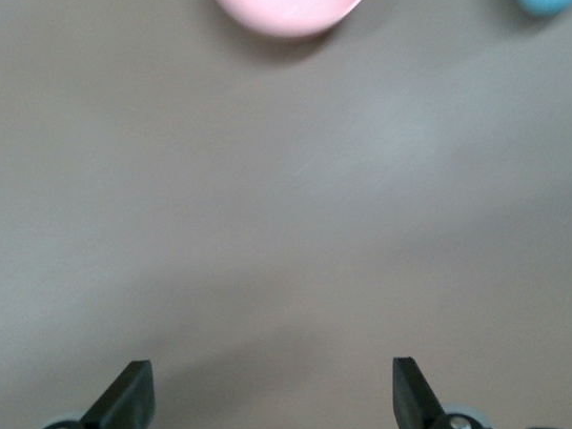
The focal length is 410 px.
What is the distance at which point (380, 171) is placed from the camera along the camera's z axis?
37.4 centimetres

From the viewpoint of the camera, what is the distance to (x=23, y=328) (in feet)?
1.212

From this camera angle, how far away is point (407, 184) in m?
0.374

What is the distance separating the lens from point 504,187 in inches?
14.76

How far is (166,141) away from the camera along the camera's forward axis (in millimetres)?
371

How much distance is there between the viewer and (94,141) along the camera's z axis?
0.371 metres

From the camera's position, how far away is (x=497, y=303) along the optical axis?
0.374 metres

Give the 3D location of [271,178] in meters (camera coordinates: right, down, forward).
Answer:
(-0.013, -0.033, 0.373)

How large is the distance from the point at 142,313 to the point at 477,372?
31.5 cm

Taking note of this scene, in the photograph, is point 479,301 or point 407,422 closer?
point 407,422

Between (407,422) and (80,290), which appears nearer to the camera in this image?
(407,422)

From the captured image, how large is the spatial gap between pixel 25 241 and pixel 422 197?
36.1 centimetres

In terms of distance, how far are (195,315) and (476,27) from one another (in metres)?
0.375

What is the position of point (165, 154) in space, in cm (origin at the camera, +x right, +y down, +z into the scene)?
(-10.8, -5.5, 37.2)

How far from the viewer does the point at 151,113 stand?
1.218ft

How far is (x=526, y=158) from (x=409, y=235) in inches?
5.29

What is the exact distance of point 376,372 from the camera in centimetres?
37.3

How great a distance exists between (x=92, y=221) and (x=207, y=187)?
0.353 ft

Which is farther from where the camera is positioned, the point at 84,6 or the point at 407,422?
the point at 84,6

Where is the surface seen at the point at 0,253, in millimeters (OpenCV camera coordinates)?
(-254, 35, 370)

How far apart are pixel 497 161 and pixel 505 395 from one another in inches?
8.75
